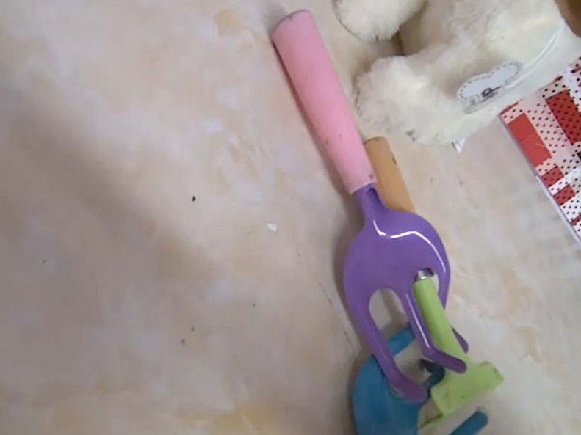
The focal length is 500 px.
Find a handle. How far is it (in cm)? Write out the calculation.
Position in the image: (300, 46)
Edges: (287, 17), (361, 188)
Span in the image = √((361 - 287)² + (188 - 17)²) = 186 px
True span ≈ 10.0 cm
Depth = focal length × true span / span in the image = 500 × 10.0 / 186 = 26.9 cm
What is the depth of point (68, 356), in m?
0.180
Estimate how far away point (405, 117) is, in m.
0.326
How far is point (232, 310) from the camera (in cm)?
23.2
